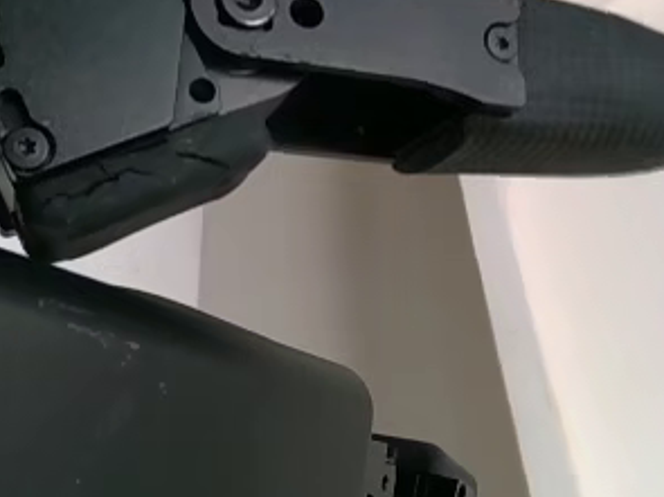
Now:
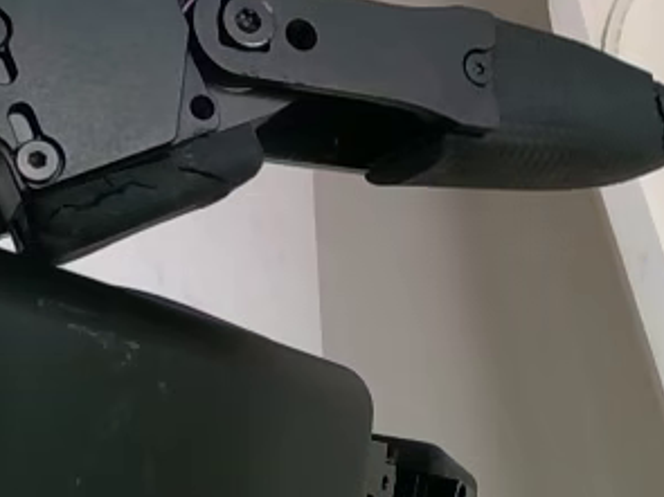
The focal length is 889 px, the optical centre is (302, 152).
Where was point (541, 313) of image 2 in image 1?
[420, 379]
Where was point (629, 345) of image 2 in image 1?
[500, 414]
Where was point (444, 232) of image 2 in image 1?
[334, 293]
